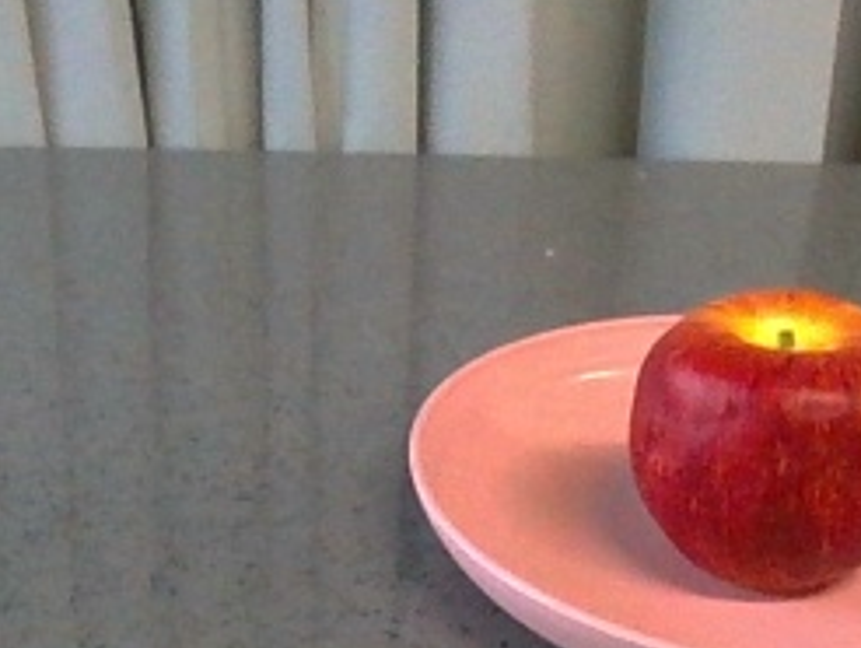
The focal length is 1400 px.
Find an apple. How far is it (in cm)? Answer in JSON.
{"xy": [785, 404], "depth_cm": 30.8}
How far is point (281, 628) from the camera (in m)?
0.34
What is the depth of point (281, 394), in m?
0.46
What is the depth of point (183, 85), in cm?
70.6
